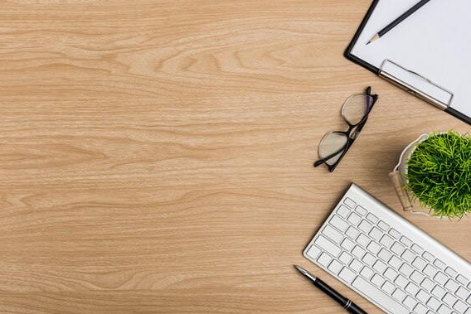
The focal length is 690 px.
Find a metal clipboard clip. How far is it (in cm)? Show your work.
Location: (413, 88)
Opposite edges: (381, 66), (450, 104)
Span in the image = sqrt((450 - 381)^2 + (104 - 66)^2) = 79 px
Real span: about 11.5 cm
Distance = focal length * real span / span in the image = 690 * 11.5 / 79 = 100.4 cm
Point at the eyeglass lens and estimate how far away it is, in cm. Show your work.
Location: (356, 108)
Opposite edges: (345, 119), (368, 96)
Span in the image = sqrt((368 - 345)^2 + (119 - 96)^2) = 33 px
Real span: about 4.8 cm
Distance = focal length * real span / span in the image = 690 * 4.8 / 33 = 100.4 cm
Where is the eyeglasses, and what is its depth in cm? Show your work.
Location: (346, 138)
Opposite edges: (318, 166), (371, 87)
Span in the image = sqrt((371 - 318)^2 + (166 - 87)^2) = 95 px
Real span: about 13.8 cm
Distance = focal length * real span / span in the image = 690 * 13.8 / 95 = 100.2 cm
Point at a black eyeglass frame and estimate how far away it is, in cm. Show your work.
Location: (348, 133)
Opposite edges: (316, 166), (374, 94)
Span in the image = sqrt((374 - 316)^2 + (166 - 94)^2) = 92 px
Real span: about 13.6 cm
Distance = focal length * real span / span in the image = 690 * 13.6 / 92 = 102.0 cm
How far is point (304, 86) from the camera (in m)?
1.021
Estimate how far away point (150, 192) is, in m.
1.033
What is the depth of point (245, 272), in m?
1.023
